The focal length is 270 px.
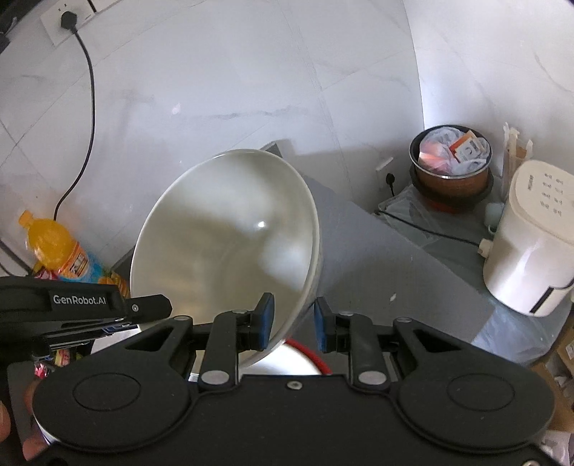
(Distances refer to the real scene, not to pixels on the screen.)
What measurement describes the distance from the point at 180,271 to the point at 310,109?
51.0cm

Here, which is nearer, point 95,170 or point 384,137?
point 95,170

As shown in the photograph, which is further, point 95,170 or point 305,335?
point 95,170

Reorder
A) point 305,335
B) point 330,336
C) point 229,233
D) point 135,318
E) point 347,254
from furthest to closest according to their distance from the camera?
point 347,254 → point 305,335 → point 229,233 → point 135,318 → point 330,336

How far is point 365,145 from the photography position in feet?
2.36

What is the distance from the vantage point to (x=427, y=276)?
0.999ft

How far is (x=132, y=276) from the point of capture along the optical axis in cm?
16.2

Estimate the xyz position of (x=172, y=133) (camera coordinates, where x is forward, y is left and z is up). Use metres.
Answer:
(0.433, 0.229, 0.190)

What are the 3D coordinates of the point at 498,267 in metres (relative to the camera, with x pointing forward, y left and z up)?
(0.410, -0.401, -0.063)

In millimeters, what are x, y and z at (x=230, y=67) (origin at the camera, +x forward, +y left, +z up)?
(422, 123, 320)

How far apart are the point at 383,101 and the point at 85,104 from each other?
734 mm

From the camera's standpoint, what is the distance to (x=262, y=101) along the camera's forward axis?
497 millimetres

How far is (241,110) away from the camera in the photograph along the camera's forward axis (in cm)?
48.6

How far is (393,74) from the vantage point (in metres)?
0.63

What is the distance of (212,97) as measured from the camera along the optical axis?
438 millimetres

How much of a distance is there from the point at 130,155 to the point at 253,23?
0.35m

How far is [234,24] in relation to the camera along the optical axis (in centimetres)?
37.3

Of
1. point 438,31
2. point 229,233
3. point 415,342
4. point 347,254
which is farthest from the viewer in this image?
point 438,31

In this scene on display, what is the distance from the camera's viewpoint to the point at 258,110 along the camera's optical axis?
50.4 centimetres

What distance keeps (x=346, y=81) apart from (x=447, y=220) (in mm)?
437

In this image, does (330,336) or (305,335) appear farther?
(305,335)

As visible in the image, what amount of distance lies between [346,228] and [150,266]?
0.965ft

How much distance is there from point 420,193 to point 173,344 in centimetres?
71.5
